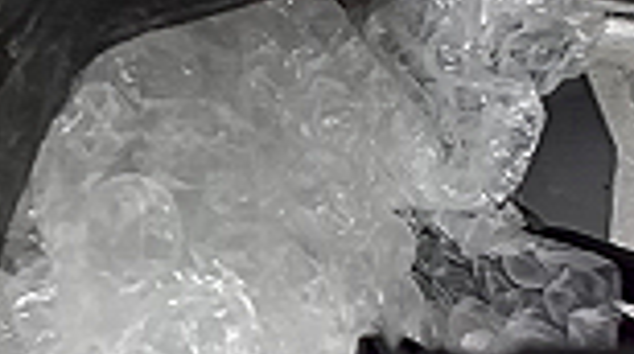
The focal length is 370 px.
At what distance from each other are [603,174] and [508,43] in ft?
1.637

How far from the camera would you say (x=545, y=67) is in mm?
175

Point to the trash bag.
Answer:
(228,162)

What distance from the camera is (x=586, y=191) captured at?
544 mm

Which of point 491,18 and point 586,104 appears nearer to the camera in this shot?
point 491,18

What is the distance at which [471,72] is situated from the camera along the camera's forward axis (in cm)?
18.5

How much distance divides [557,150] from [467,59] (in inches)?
18.24

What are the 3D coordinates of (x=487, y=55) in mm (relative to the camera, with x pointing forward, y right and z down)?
(181, 82, -59)

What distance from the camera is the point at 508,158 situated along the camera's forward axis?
191mm

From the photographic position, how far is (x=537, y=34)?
0.574ft

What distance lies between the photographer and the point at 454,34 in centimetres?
18.1

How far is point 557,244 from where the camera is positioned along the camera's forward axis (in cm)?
17.7

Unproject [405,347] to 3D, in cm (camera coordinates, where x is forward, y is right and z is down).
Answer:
(11.4, 2.7, 5.3)

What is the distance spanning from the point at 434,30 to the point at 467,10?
0.054 feet

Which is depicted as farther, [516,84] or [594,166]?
[594,166]

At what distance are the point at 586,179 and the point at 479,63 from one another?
48.7cm

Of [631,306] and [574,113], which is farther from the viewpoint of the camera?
[574,113]

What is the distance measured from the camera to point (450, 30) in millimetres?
181
